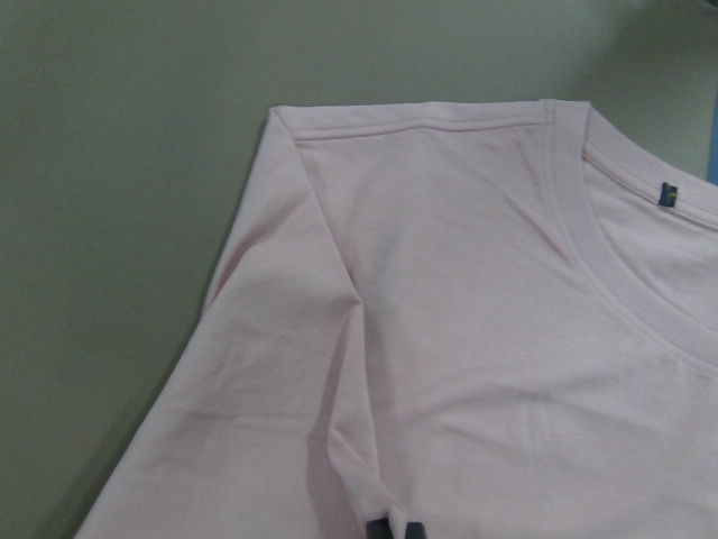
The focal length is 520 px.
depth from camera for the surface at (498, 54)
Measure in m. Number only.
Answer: 0.264
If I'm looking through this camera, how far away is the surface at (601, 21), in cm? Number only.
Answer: 27.8
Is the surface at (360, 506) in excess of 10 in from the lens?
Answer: no
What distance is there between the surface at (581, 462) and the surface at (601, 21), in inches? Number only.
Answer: 8.9
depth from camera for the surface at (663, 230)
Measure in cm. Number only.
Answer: 25.3
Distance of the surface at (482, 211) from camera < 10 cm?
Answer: no
